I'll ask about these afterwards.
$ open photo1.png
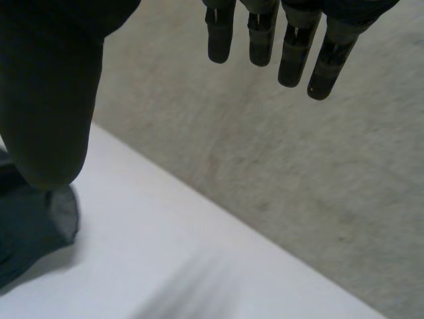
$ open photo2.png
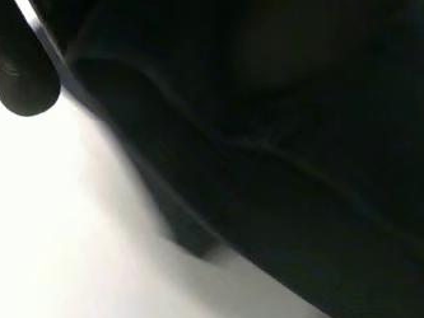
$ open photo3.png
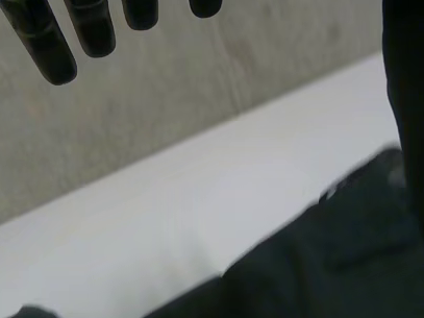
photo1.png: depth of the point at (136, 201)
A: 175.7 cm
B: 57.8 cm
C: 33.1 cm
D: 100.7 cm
B
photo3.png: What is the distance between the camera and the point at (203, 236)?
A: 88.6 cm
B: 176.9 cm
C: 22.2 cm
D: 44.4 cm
D
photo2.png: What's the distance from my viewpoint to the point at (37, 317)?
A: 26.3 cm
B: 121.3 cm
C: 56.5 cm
A
